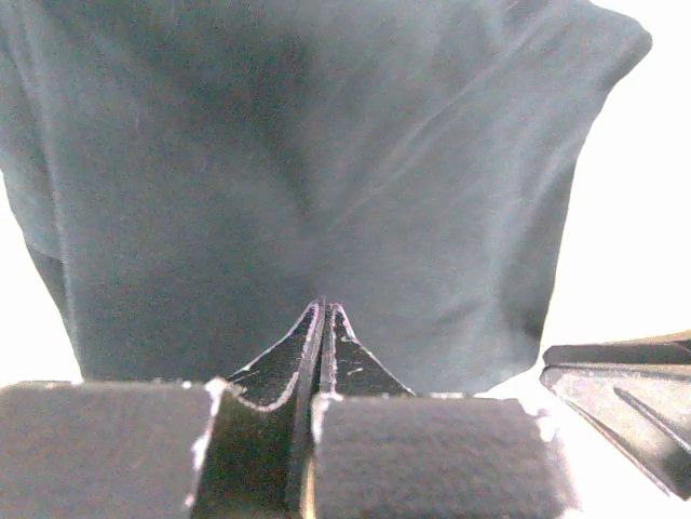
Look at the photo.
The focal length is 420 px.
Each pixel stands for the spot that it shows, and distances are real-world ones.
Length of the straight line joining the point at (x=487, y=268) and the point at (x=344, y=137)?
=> 14.3 cm
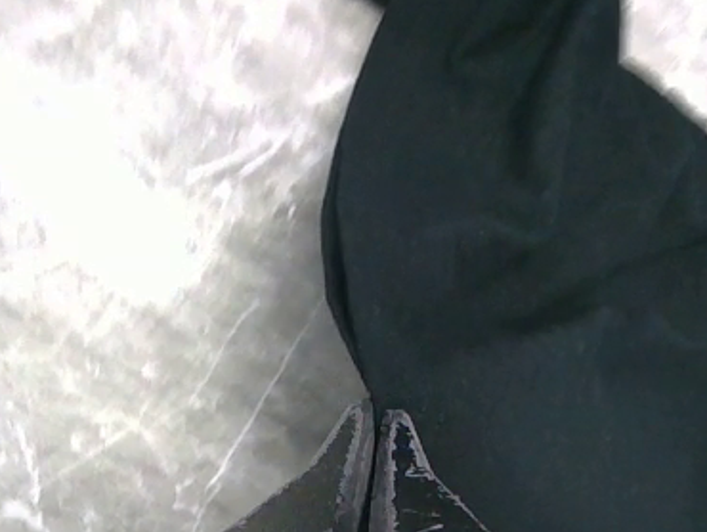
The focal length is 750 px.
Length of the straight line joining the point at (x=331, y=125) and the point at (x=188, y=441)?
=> 13.4 cm
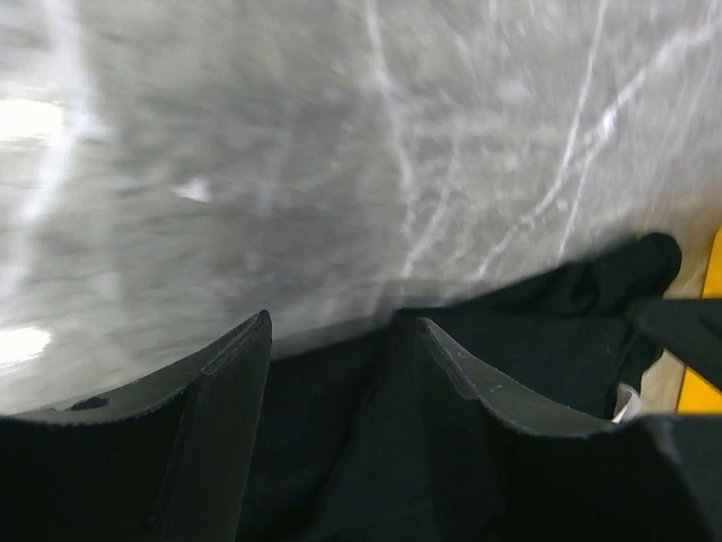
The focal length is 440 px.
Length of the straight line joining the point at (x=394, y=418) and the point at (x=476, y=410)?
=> 15.1 cm
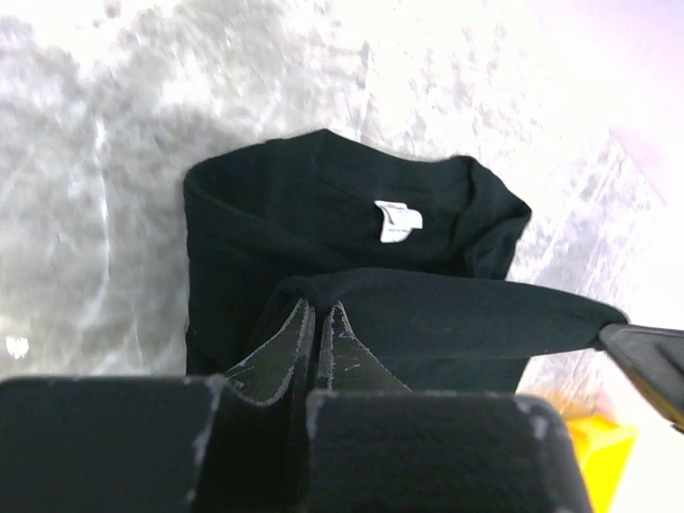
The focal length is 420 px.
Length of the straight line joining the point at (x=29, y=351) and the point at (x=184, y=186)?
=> 9.0 cm
